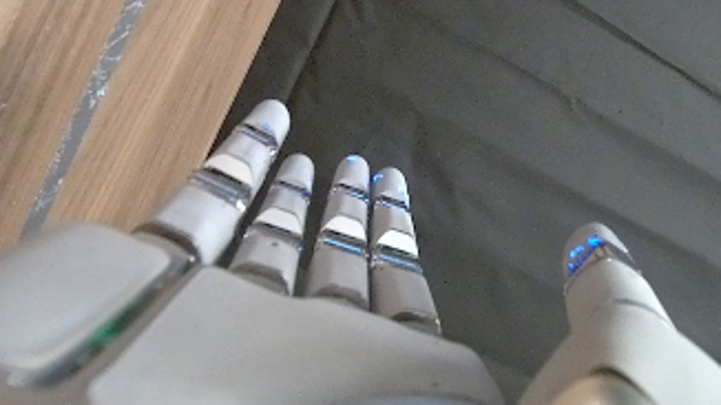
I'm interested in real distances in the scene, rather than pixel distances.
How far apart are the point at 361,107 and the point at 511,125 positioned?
167 millimetres

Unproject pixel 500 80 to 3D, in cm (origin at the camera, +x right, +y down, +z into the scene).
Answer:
(15.8, -12.4, 52.8)

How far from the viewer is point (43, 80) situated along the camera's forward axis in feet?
0.790

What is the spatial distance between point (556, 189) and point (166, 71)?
1.325 feet

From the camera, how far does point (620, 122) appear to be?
530 mm

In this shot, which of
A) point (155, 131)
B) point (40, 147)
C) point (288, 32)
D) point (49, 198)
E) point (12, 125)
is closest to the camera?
point (12, 125)

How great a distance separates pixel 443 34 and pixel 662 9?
254mm

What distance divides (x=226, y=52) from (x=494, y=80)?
10.88 inches

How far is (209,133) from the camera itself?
508 mm

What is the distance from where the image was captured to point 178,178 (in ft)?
1.582

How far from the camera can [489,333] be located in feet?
1.815

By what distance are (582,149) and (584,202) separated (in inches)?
2.21

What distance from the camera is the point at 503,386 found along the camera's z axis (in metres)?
0.559

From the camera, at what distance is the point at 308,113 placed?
53.4cm

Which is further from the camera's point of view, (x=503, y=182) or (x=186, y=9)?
(x=503, y=182)

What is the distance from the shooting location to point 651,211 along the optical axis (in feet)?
1.767

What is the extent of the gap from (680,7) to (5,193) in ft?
2.048

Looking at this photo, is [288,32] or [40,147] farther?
[288,32]

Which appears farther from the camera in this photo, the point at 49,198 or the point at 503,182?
the point at 503,182

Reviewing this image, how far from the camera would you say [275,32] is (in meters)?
0.525

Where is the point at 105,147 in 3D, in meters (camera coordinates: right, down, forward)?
(-0.154, -0.032, 0.324)

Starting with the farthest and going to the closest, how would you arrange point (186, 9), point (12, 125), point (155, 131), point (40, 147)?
point (155, 131) > point (186, 9) > point (40, 147) > point (12, 125)

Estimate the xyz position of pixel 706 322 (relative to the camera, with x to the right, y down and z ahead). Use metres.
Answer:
(0.414, 0.132, 0.550)
